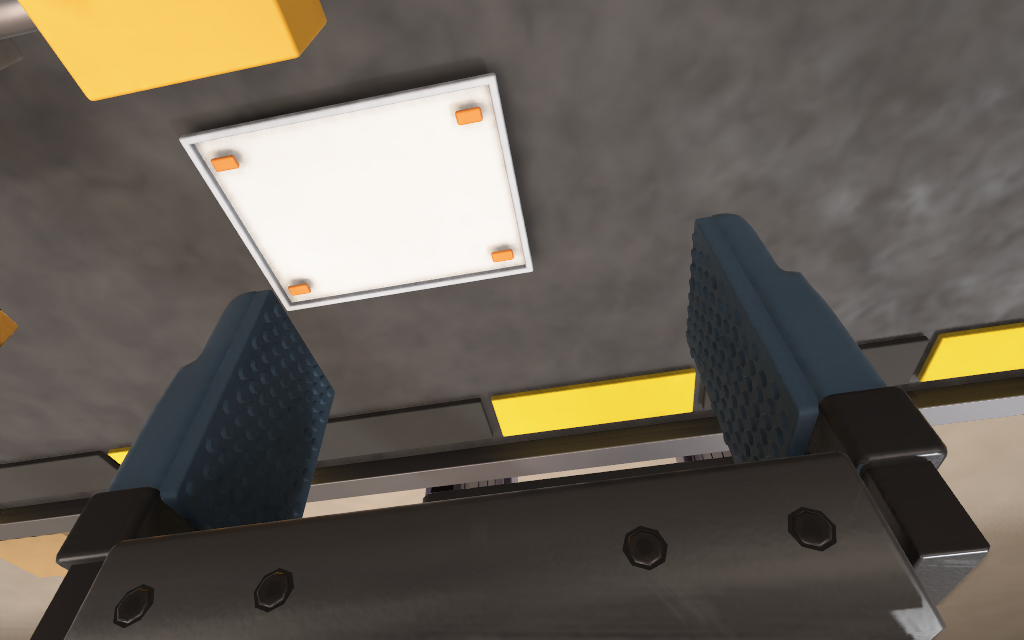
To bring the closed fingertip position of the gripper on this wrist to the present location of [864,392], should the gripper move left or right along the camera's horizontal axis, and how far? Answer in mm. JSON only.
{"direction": "right", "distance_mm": 54}

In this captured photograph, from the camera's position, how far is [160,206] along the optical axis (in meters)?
0.426

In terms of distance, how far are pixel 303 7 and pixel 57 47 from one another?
0.091 m

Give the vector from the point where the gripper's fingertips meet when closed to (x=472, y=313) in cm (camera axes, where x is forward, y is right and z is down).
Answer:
(38.2, -3.3, -0.5)

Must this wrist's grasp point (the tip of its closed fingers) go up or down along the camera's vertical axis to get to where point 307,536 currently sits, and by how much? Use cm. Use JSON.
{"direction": "down", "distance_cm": 2.8}

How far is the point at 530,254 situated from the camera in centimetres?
45.2

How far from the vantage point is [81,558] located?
77 millimetres

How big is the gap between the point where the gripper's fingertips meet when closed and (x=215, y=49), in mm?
164

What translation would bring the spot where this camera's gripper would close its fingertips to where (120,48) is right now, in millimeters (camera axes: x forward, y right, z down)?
(71, -142, -101)

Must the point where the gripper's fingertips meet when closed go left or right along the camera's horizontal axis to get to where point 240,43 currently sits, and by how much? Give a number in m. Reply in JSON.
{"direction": "left", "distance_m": 0.097}

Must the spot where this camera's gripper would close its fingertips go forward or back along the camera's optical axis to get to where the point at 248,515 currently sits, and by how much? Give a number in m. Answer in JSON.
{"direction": "back", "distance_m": 0.029}

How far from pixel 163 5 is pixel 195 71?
0.023m

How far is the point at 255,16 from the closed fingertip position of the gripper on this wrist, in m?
0.155

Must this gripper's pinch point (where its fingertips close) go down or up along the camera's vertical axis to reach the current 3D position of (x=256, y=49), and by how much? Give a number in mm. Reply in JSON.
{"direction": "up", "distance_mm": 101}

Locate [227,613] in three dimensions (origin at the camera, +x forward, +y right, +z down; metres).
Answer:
(0.062, -0.033, 0.034)

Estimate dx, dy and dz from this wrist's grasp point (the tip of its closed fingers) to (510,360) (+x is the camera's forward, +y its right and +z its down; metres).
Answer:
(0.429, 0.003, 0.043)

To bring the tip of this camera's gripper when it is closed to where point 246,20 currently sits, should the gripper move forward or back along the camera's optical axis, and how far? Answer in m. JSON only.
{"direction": "forward", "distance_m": 0.066}

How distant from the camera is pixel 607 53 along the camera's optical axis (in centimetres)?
35.8

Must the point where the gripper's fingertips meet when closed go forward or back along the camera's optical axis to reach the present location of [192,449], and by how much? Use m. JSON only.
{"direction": "back", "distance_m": 0.040}
